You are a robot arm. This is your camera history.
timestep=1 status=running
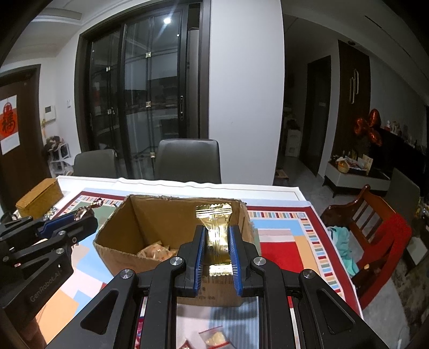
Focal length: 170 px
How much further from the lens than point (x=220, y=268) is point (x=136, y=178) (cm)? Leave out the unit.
165.9
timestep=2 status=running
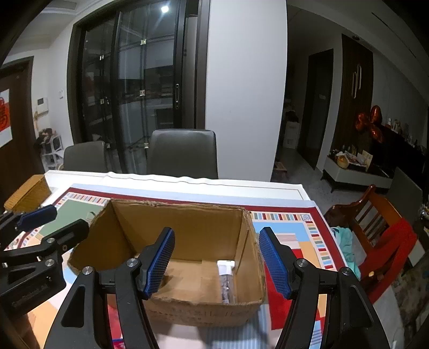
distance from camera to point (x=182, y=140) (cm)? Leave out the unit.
83.7
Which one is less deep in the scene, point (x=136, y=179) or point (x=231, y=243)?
point (x=231, y=243)
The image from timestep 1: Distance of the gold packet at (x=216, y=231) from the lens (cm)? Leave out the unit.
11.8
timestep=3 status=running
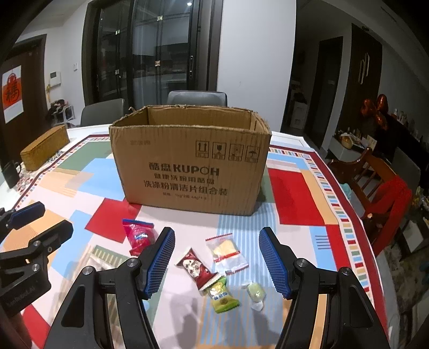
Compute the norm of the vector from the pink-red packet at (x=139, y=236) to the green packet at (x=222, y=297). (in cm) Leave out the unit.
13.3
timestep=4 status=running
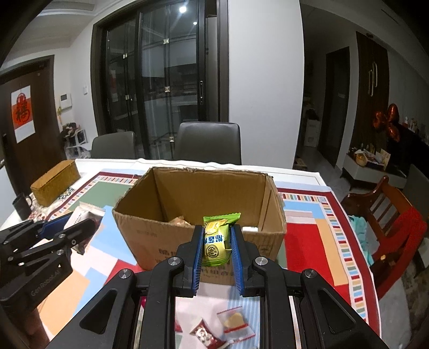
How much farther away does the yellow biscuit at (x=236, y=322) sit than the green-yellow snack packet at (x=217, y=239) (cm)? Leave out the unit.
8.8
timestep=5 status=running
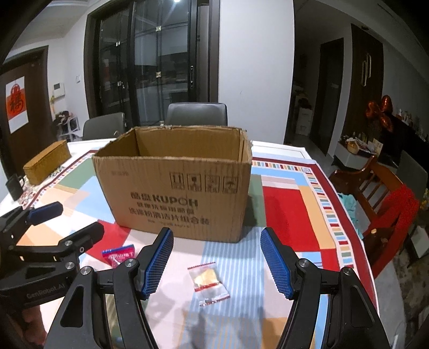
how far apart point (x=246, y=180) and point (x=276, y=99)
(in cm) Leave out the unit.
126.6
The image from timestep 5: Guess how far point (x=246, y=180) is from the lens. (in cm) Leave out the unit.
19.1
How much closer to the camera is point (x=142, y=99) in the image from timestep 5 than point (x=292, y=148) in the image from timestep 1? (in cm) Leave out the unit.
179.7
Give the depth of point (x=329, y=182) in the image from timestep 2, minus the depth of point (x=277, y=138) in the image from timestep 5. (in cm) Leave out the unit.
68.7
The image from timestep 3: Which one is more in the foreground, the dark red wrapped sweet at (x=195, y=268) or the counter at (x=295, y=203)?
dark red wrapped sweet
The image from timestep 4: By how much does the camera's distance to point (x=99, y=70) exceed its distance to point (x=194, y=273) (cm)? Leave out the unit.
114.1
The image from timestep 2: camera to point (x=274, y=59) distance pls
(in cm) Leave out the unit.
91.2
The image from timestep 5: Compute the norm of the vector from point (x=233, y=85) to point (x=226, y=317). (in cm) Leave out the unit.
138.2
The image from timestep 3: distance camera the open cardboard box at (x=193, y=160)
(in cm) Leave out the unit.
21.8
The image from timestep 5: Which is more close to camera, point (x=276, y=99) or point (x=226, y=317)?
point (x=226, y=317)
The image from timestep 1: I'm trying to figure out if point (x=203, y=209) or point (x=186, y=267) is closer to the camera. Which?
point (x=186, y=267)
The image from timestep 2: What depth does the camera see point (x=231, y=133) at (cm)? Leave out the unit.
125.5
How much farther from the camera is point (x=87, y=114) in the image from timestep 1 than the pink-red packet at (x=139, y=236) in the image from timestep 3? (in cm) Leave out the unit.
118.7
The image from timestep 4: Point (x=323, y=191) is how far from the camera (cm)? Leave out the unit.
49.8
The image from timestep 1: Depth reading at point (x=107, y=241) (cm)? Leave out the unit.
21.9
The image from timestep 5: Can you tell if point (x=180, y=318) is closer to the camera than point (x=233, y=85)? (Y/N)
Y.
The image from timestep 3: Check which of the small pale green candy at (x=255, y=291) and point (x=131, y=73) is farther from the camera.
point (x=131, y=73)
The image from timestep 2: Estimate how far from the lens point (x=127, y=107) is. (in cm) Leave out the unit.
127.9
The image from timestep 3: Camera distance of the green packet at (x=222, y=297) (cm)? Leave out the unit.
16.5
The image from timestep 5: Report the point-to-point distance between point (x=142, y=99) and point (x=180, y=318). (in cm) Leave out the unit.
180.2
